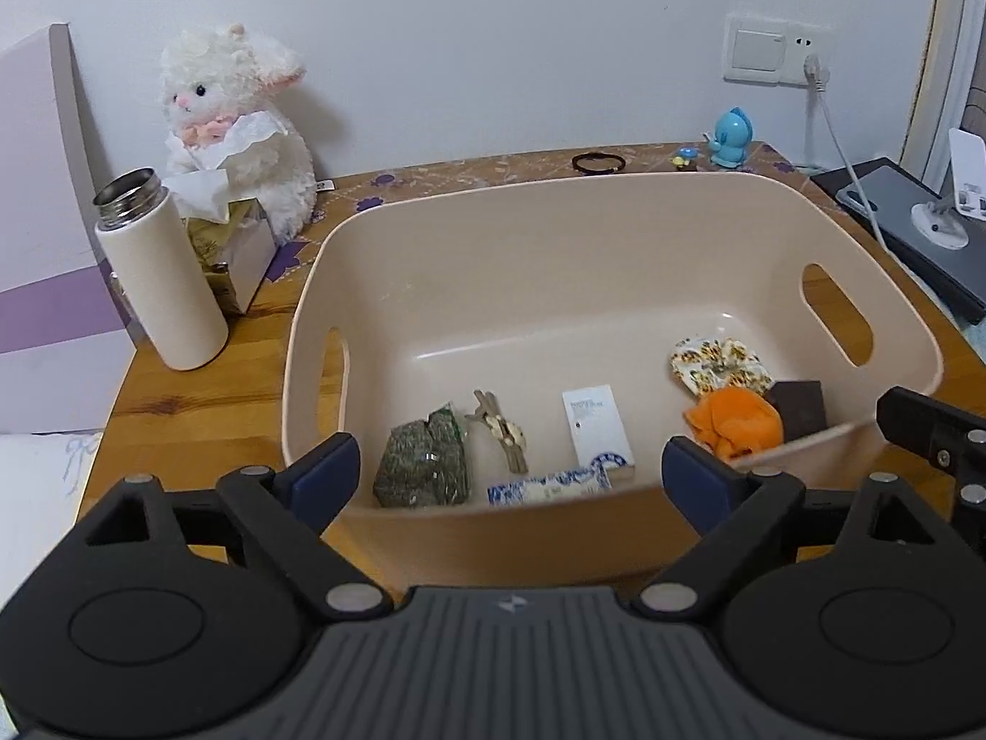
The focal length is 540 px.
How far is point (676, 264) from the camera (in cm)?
35.7
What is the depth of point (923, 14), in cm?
53.8
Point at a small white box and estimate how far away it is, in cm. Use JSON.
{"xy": [595, 423], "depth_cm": 30.8}
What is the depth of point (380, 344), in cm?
34.3
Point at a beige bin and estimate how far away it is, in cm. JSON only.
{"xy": [893, 304], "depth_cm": 22.9}
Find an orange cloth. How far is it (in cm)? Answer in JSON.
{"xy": [735, 423], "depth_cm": 27.1}
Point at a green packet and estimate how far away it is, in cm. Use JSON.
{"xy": [426, 459], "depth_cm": 28.2}
